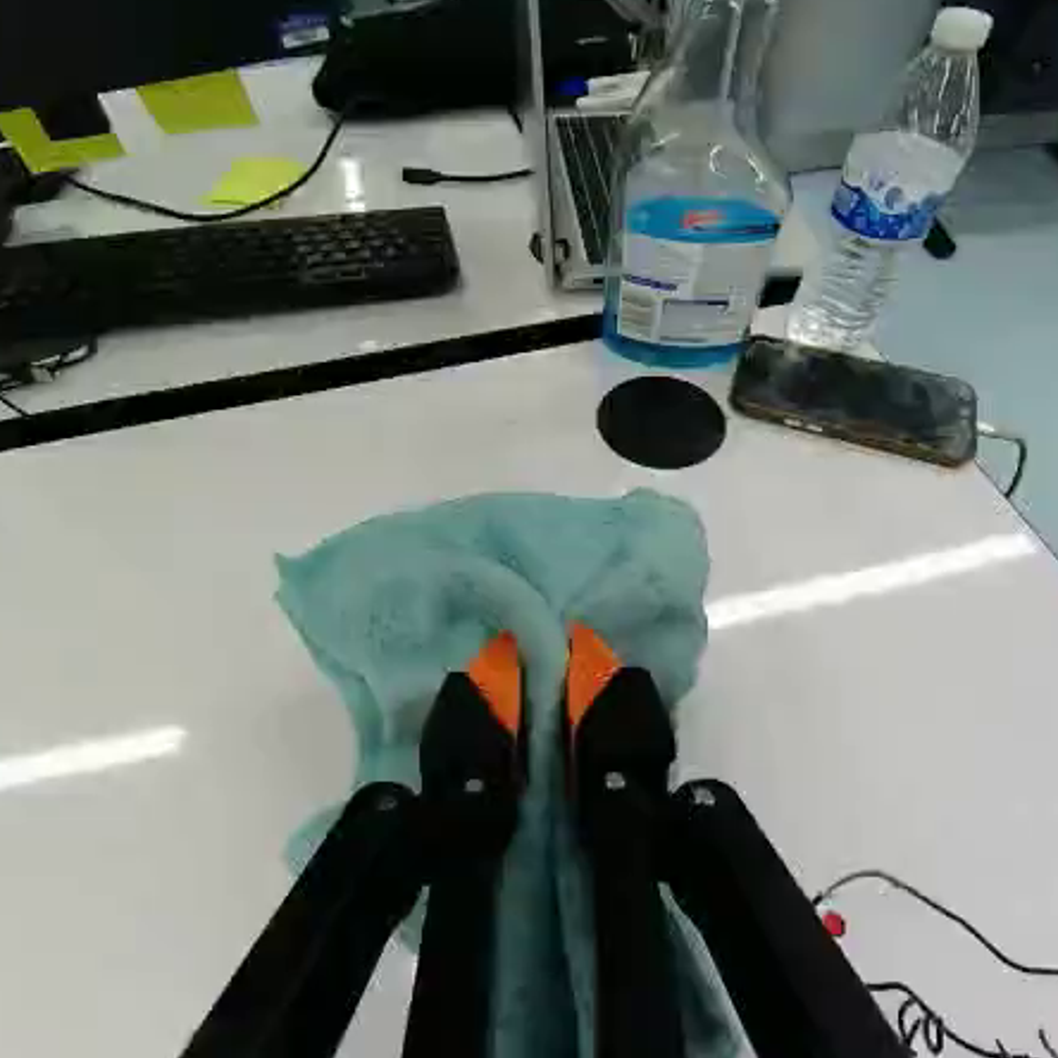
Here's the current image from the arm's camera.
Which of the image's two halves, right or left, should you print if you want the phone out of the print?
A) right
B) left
B
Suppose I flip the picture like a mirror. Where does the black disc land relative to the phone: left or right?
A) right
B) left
A
